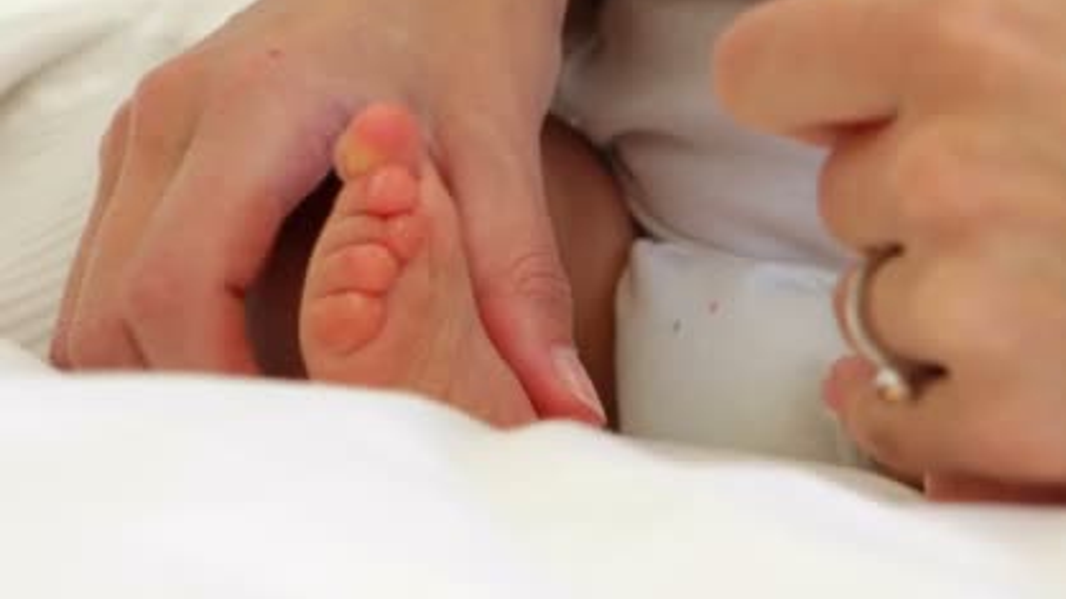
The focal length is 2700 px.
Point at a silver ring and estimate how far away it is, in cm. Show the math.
Position in the image: (863, 332)
Opposite edges: (860, 263), (891, 401)
Apparent size = sqrt((891 - 860)^2 + (401 - 263)^2) = 141 px
True size: about 2.0 cm
Distance from the camera = focal length * true size / apparent size = 2700 * 2.0 / 141 = 38.3 cm
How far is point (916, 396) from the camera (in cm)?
37.9
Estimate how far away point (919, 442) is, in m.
0.377
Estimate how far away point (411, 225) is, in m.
0.439
